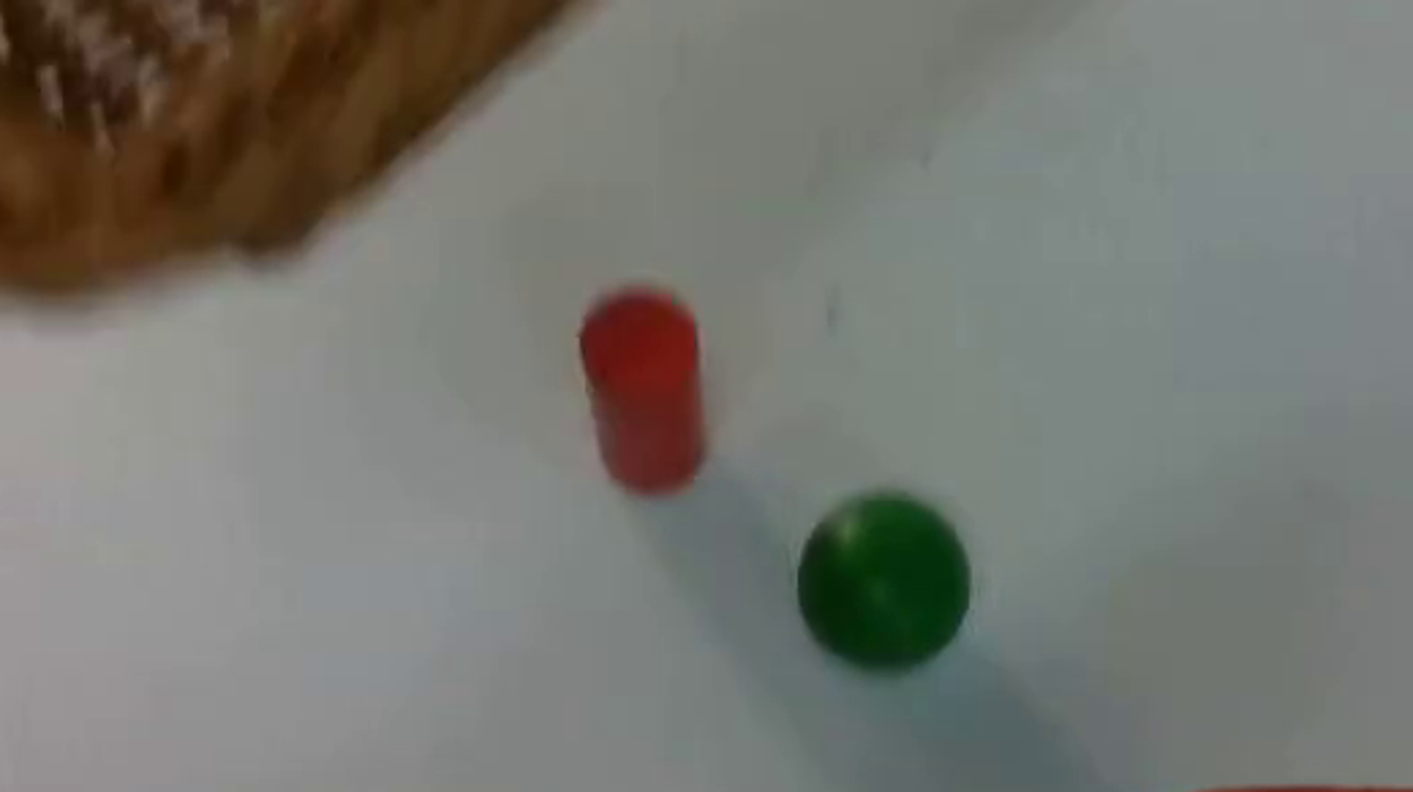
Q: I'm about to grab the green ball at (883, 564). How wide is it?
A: I'd estimate 1.7 in.
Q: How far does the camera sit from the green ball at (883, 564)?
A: Roughly 15.8 in.
